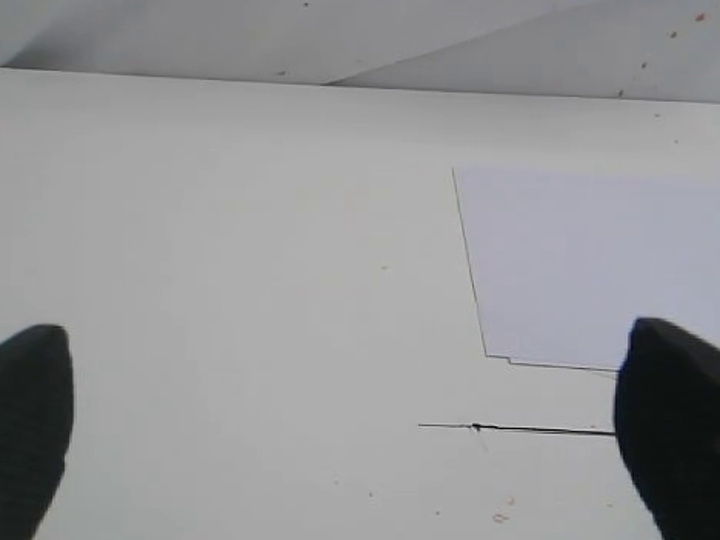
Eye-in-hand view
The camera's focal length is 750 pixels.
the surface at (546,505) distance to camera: 341 millimeters.
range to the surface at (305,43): 663 millimeters.
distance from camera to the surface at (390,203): 527 millimeters.
